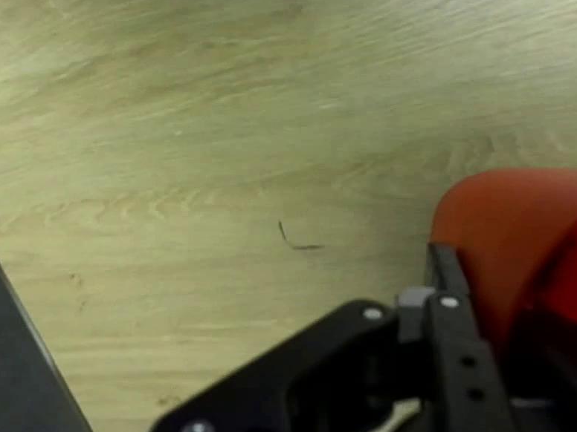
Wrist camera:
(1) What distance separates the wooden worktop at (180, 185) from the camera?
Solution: 44.8 cm
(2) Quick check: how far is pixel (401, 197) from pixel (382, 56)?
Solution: 9.9 cm
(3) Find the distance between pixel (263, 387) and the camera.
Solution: 9.7 cm
